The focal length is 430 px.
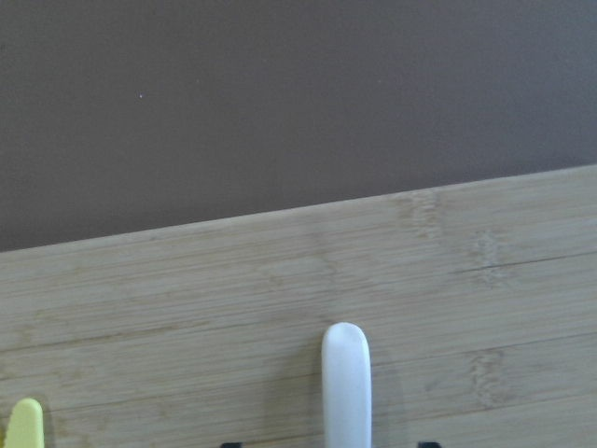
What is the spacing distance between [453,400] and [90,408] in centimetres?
13.5

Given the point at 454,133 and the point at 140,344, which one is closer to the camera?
the point at 140,344

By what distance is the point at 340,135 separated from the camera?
18.4cm

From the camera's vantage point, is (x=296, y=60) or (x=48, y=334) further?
(x=296, y=60)

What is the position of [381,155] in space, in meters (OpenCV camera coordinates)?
(0.035, -0.030, 0.183)

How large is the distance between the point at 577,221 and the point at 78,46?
21.6 centimetres

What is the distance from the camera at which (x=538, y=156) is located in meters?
0.18

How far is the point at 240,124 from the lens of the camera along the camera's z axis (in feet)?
0.60

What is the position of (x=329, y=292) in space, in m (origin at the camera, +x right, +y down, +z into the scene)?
(0.012, 0.025, 0.164)

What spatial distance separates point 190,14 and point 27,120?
0.08 metres

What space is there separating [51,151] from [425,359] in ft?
0.57

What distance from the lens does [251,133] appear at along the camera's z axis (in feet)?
0.60

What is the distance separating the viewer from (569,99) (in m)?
0.18

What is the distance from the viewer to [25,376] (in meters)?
0.16

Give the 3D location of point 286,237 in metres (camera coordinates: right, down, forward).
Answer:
(-0.005, 0.004, 0.165)

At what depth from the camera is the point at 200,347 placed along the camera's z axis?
163 mm

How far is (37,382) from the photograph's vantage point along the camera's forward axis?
6.39 inches

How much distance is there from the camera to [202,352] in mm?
163

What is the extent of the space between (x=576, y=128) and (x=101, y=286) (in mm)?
204

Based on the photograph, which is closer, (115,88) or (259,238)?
(259,238)

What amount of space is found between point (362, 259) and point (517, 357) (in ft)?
0.22
